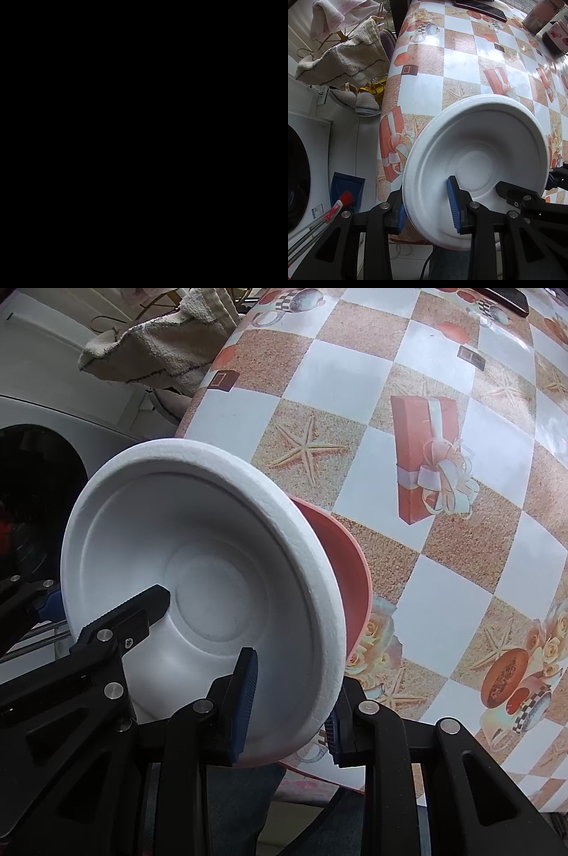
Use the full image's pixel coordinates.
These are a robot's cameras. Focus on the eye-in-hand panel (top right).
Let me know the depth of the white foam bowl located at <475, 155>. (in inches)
4.9 inches
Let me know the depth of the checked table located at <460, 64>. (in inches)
7.4 inches
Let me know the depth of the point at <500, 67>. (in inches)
7.6 inches
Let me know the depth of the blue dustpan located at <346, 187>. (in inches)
25.3 inches
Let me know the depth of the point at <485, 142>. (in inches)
4.8 inches
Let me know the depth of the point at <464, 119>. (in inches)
3.6 inches
